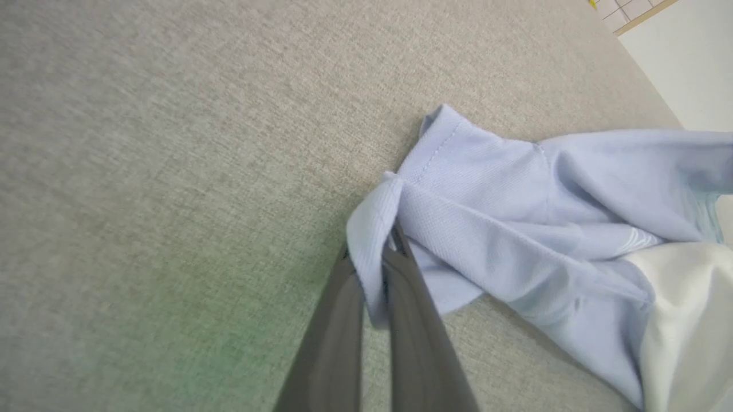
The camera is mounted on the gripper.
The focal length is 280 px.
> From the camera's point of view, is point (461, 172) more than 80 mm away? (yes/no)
yes
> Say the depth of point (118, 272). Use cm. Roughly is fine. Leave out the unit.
8
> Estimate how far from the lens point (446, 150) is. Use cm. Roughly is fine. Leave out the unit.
13
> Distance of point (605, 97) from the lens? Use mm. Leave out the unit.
211
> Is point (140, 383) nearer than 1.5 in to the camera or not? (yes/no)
no
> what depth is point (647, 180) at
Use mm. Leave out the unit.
182
